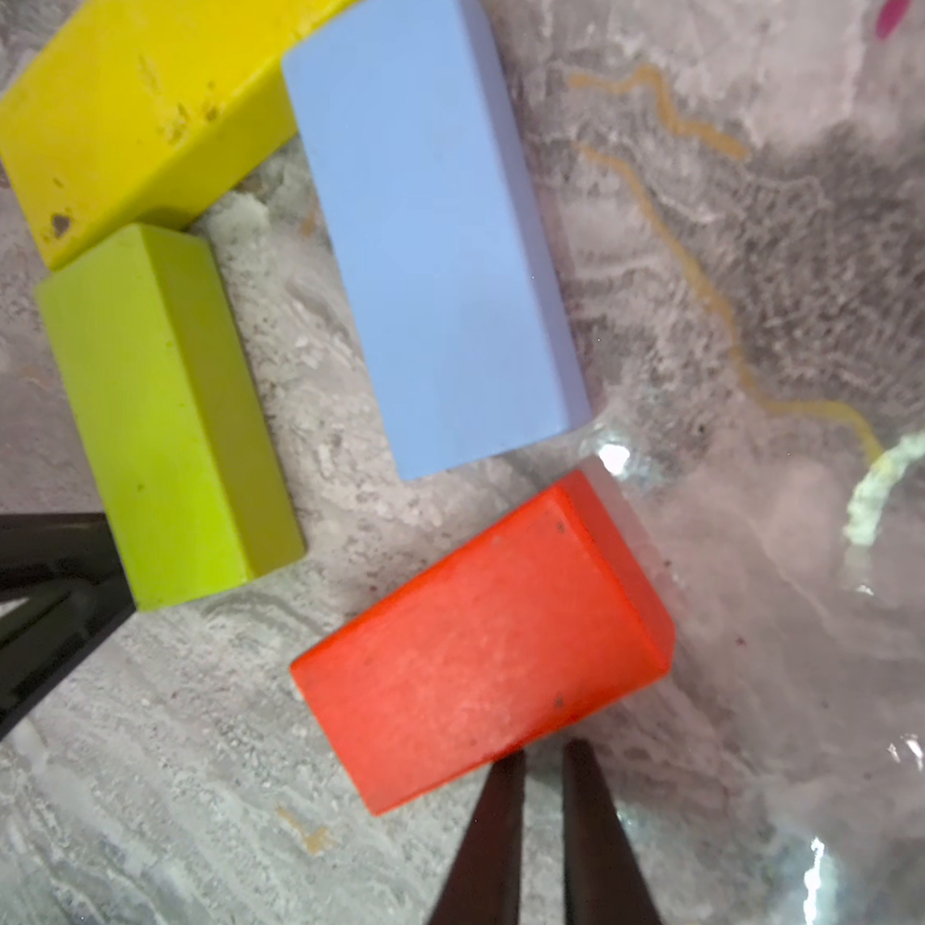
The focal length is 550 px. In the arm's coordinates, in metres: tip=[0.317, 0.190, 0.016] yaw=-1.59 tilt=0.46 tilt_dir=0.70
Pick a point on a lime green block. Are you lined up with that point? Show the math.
Lime green block: at (135, 310)
Going straight down, the gripper lands at: (548, 759)
Gap right in the picture ≈ -0.070 m
Gap up in the picture ≈ 0.075 m
Picture right, in the arm's axes = (cos(yaw), sin(yaw)) = (cos(-1.59), sin(-1.59)) = (-0.019, -1.000)
Picture up, in the arm's axes = (-sin(yaw), cos(yaw)) = (1.000, -0.019)
Move = gap right * picture right + gap up * picture up = -0.070 * (-0.019, -1.000) + 0.075 * (1.000, -0.019) = (0.076, 0.069) m
Target = tip + move = (0.317, 0.190) + (0.076, 0.069) = (0.393, 0.259) m
Distance to move = sqrt(0.076^2 + 0.069^2) = 0.103 m
Lined up (within 0.02 m)? 0.103 >= 0.02, so no
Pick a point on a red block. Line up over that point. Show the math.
Red block: at (529, 631)
Going straight down, the gripper lands at: (548, 759)
Gap right in the picture ≈ 0.001 m
Gap up in the picture ≈ 0.029 m
Picture right, in the arm's axes = (cos(yaw), sin(yaw)) = (cos(-1.59), sin(-1.59)) = (-0.019, -1.000)
Picture up, in the arm's axes = (-sin(yaw), cos(yaw)) = (1.000, -0.019)
Move = gap right * picture right + gap up * picture up = 0.001 * (-0.019, -1.000) + 0.029 * (1.000, -0.019) = (0.029, -0.002) m
Target = tip + move = (0.317, 0.190) + (0.029, -0.002) = (0.346, 0.188) m
Distance to move = sqrt(0.029^2 + (-0.002)^2) = 0.029 m
Lined up before moving (within 0.02 m)? 0.029 >= 0.02, so no
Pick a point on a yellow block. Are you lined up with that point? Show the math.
Yellow block: at (145, 108)
Going straight down, the gripper lands at: (548, 759)
Gap right in the picture ≈ -0.063 m
Gap up in the picture ≈ 0.104 m
Picture right, in the arm's axes = (cos(yaw), sin(yaw)) = (cos(-1.59), sin(-1.59)) = (-0.019, -1.000)
Picture up, in the arm's axes = (-sin(yaw), cos(yaw)) = (1.000, -0.019)
Move = gap right * picture right + gap up * picture up = -0.063 * (-0.019, -1.000) + 0.104 * (1.000, -0.019) = (0.105, 0.061) m
Target = tip + move = (0.317, 0.190) + (0.105, 0.061) = (0.422, 0.251) m
Distance to move = sqrt(0.105^2 + 0.061^2) = 0.121 m
Lined up (within 0.02 m)? 0.121 >= 0.02, so no
